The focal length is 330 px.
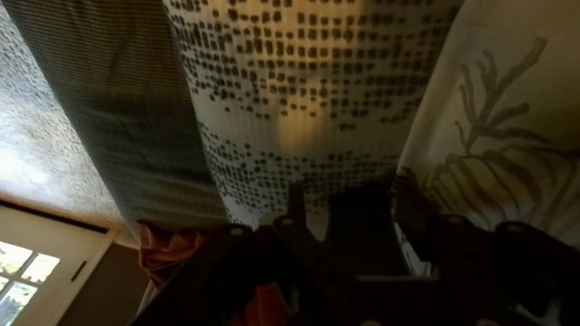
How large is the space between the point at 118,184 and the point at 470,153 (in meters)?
0.630

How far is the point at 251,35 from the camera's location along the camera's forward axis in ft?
0.657

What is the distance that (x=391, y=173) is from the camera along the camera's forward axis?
0.872ft

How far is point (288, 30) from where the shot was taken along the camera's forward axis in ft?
0.628

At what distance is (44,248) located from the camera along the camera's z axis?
1782 mm

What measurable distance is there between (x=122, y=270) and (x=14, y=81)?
102.0cm

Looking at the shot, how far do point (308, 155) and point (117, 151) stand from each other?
0.443 metres

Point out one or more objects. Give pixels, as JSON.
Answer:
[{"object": "remote controller", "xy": [362, 226]}]

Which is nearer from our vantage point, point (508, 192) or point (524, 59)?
point (524, 59)

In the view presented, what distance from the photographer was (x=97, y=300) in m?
1.623

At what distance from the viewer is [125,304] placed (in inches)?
63.63

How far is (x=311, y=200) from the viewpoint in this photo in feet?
0.965

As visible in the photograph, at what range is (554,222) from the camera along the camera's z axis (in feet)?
0.496

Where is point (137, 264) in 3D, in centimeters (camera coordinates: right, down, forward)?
(-81.2, 52.3, 175.0)

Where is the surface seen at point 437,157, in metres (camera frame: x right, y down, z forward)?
(0.094, -0.005, 0.216)

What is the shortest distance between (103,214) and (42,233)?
402 mm

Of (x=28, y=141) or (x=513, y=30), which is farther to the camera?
(x=28, y=141)

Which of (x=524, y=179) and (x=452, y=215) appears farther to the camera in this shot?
(x=524, y=179)
